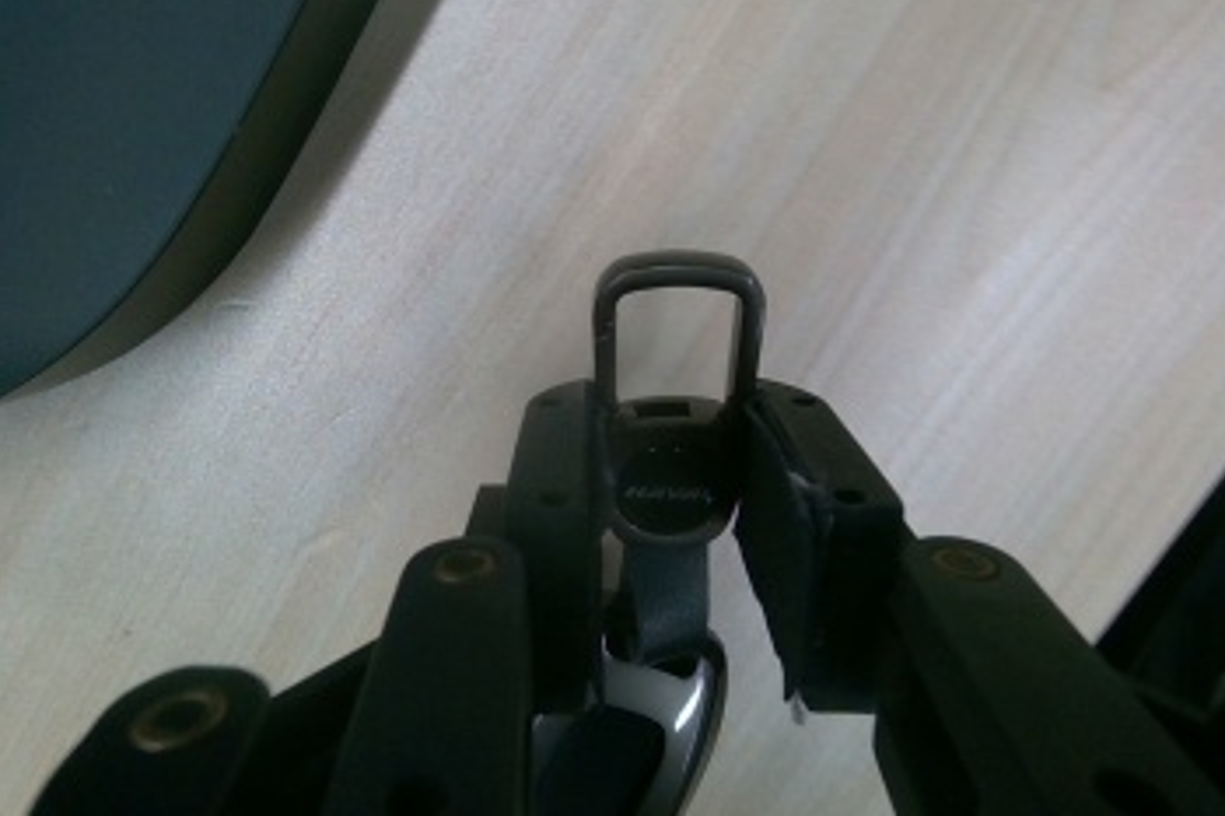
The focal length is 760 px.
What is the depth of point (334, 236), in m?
0.126
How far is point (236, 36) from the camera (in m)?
0.118
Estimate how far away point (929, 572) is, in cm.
6.9
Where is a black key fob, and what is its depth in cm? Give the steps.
Location: (666, 439)
Opposite edges: (680, 253), (680, 544)
Span in the image = 544 - 253 = 291 px
Real span ≈ 3.5 cm
Distance from the camera = focal length * real span / span in the image = 760 * 3.5 / 291 = 9.1 cm
